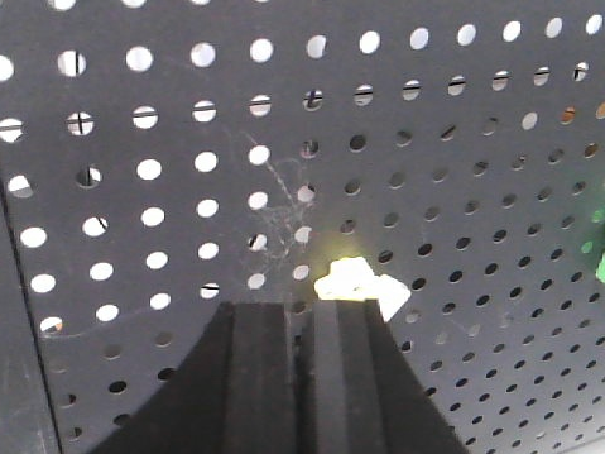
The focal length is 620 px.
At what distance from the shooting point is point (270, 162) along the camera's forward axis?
18.7 cm

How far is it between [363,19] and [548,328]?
0.600ft

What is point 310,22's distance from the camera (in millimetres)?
167

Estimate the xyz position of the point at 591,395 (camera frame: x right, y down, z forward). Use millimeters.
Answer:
(153, 89, 339)

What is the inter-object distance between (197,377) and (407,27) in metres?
0.128

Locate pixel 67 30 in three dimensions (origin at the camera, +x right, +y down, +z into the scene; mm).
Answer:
(-57, -47, 148)

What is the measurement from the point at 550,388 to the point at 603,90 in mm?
163

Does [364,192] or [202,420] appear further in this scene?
[364,192]

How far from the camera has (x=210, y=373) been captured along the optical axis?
88 mm

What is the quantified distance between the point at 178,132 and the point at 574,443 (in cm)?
30.4

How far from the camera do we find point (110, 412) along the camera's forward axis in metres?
0.219

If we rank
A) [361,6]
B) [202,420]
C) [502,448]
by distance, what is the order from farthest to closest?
[502,448]
[361,6]
[202,420]

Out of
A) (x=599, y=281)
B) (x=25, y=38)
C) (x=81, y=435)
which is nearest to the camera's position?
(x=25, y=38)

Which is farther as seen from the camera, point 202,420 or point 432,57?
point 432,57

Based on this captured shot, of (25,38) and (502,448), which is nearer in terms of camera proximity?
(25,38)

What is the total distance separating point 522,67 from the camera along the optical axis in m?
0.201

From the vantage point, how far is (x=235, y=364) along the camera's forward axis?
0.089 metres

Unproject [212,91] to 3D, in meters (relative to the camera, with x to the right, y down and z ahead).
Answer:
(-0.025, -0.037, 0.168)

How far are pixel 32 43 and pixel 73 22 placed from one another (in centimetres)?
1.1

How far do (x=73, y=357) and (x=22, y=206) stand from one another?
0.057m

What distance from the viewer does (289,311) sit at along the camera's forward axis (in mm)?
221

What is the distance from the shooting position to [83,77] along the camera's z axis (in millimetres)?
155

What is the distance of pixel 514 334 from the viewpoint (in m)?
0.281
